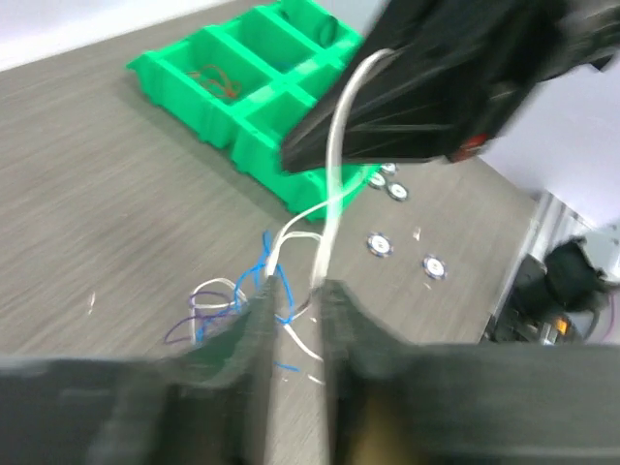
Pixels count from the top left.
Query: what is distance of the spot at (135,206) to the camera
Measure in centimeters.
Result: 50.0 centimeters
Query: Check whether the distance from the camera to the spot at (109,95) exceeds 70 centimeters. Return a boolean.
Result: false
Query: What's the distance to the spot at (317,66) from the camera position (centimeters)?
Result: 64.6 centimeters
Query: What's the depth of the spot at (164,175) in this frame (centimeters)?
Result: 53.8 centimeters
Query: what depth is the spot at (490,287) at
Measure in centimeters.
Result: 63.1 centimeters
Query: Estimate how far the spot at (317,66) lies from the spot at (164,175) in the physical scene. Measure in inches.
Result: 11.5 inches
